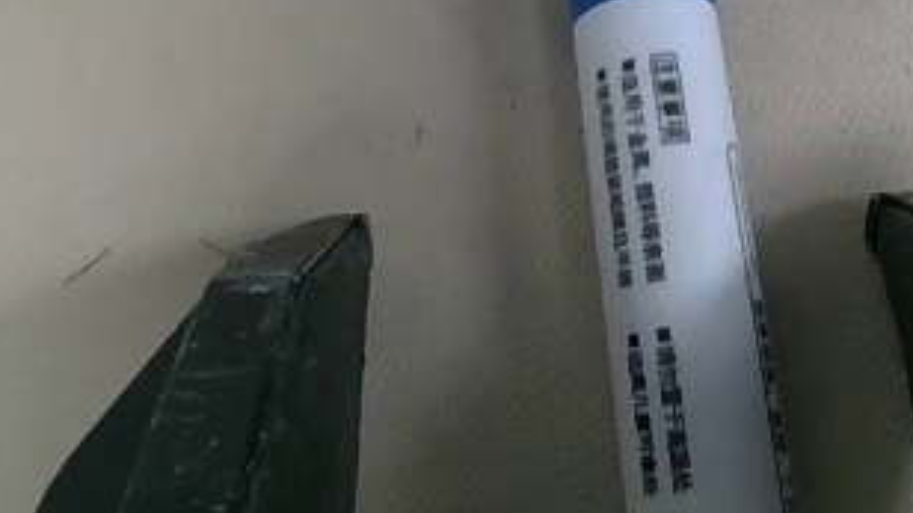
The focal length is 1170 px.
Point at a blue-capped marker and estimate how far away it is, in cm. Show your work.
Position in the image: (671, 259)
Endpoints: (600, 278), (754, 261)
Apparent span = √((754 − 600)² + (278 − 261)²) = 155 px
Physical span ≈ 1.3 cm
Depth = focal length × physical span ÷ apparent span = 1170 × 1.3 ÷ 155 = 9.8 cm
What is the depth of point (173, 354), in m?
0.073
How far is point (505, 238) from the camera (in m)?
0.114
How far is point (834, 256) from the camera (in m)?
0.110
